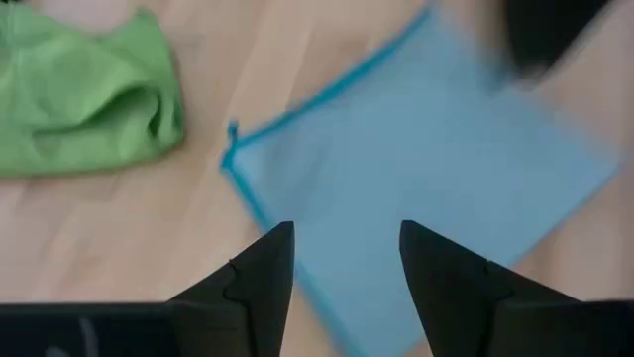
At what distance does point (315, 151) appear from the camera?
236 millimetres

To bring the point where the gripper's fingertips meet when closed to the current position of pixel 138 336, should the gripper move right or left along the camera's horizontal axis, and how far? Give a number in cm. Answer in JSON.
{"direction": "left", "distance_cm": 3.0}

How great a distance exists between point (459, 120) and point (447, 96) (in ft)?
0.069

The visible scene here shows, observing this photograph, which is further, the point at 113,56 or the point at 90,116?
the point at 113,56

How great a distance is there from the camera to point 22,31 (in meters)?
0.261

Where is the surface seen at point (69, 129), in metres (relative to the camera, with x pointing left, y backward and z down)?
(0.190, -0.241, -0.039)

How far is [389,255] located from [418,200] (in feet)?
0.137

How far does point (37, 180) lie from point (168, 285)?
14.8 cm

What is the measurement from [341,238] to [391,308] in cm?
5.4

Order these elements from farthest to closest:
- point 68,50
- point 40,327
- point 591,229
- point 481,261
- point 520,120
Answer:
point 68,50 > point 520,120 > point 591,229 > point 481,261 > point 40,327

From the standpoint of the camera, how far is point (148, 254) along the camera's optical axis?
0.227m

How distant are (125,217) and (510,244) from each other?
0.884 feet

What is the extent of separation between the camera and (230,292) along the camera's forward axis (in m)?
0.061

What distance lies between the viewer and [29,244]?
0.786ft

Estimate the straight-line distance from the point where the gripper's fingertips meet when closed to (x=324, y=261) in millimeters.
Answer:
108

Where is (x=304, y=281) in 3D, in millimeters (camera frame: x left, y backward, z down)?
(10, -210, 65)

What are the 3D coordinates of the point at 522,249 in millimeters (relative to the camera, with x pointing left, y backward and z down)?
(-128, -201, 43)

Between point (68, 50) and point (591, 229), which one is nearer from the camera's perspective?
point (591, 229)

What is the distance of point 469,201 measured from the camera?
213mm

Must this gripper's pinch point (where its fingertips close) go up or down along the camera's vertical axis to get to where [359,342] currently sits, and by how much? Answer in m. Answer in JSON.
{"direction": "down", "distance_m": 0.080}

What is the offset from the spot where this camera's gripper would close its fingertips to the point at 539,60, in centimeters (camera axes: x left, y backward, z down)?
(-8.0, -2.1, -6.8)

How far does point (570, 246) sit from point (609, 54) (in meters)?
0.150

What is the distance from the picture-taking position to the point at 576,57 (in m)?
0.236

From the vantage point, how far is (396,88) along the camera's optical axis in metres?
0.244

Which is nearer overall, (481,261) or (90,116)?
(481,261)

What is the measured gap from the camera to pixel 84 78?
0.817 ft

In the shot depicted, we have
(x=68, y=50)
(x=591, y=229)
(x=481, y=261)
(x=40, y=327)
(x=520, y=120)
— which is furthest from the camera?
(x=68, y=50)
